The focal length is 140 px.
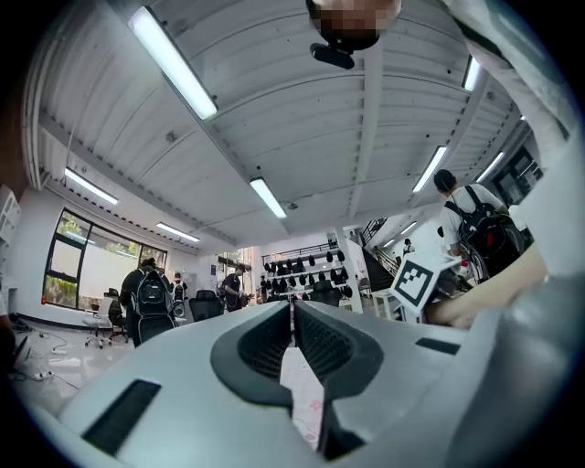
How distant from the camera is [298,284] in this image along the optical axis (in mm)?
3264

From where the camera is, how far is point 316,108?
1.322 metres

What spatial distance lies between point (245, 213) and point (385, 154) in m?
3.199

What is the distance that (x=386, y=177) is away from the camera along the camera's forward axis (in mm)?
2589

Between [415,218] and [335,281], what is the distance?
4.251m

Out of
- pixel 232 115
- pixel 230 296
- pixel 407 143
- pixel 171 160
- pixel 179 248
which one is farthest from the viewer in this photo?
pixel 179 248

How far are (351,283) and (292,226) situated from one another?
2312 millimetres

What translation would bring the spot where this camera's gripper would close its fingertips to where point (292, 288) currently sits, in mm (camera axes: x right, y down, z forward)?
(12, 1273, 3125)

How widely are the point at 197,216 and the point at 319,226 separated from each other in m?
3.285

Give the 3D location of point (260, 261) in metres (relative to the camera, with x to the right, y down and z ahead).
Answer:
(-1.180, 1.055, 5.104)

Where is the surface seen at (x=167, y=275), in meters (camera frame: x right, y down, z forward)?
(-3.997, 1.337, 3.457)

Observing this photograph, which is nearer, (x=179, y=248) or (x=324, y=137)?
(x=324, y=137)

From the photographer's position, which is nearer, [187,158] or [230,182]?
[187,158]

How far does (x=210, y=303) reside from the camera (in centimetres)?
187.8

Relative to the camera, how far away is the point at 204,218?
315.4 centimetres

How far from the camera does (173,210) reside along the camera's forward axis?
2526mm

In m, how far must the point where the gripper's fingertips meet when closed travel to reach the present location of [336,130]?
2.219

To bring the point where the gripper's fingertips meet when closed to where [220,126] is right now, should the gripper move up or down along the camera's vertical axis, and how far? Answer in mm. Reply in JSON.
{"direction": "up", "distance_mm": 1397}

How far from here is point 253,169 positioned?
2099mm

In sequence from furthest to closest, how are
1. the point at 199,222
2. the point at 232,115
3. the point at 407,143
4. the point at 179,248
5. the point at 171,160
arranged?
1. the point at 179,248
2. the point at 199,222
3. the point at 407,143
4. the point at 171,160
5. the point at 232,115

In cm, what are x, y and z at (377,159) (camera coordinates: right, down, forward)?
(156.3, -137.8, 213.0)

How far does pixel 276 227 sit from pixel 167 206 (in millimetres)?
2866

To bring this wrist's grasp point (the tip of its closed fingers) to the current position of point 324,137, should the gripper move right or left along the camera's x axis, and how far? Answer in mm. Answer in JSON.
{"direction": "right", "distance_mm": 463}

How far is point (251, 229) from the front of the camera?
4071 mm

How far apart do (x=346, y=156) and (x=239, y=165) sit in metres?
1.749

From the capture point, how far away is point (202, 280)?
4.457m

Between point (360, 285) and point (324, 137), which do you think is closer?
point (324, 137)
